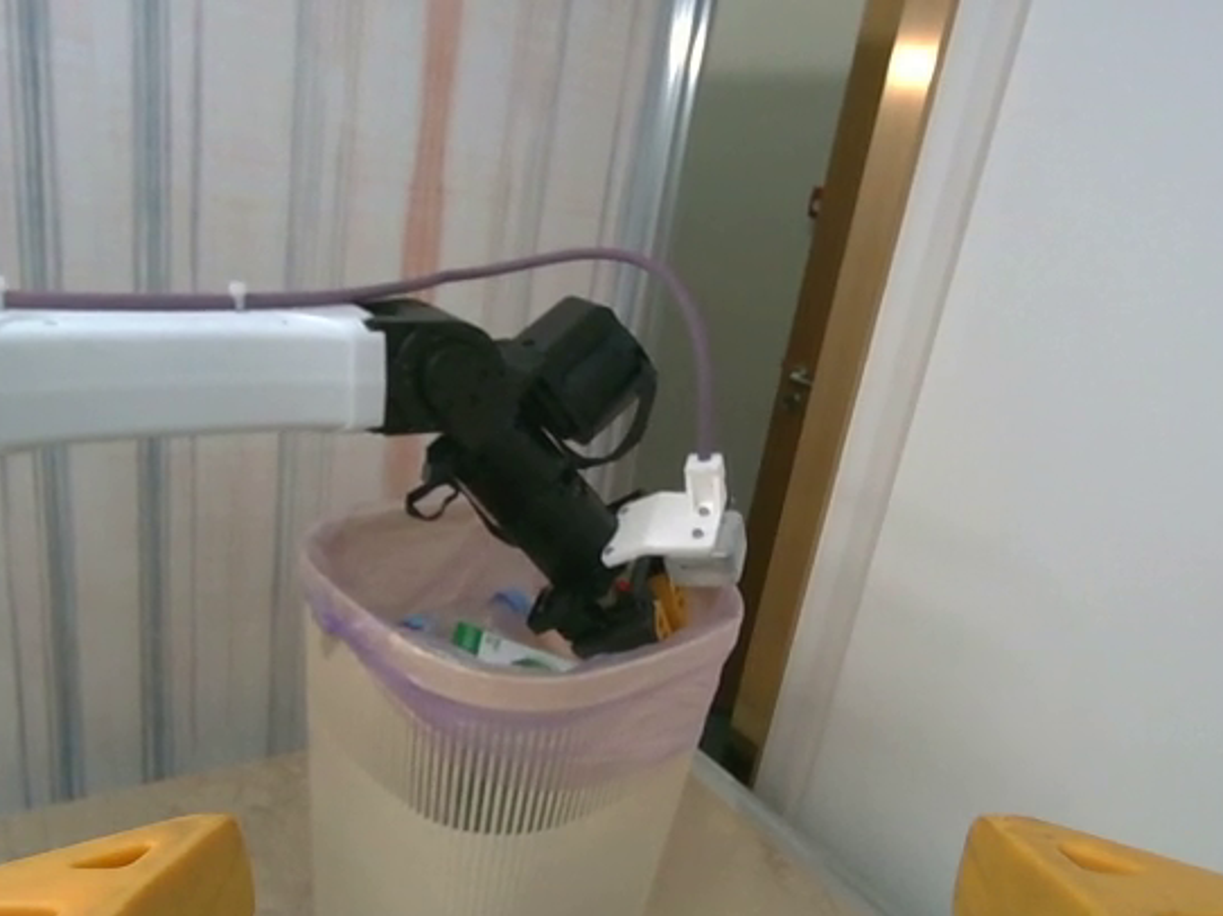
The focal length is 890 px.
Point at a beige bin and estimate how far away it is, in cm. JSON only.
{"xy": [495, 806], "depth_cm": 47.3}
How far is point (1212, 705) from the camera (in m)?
0.613
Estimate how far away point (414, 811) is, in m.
0.487
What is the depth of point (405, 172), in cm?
77.7
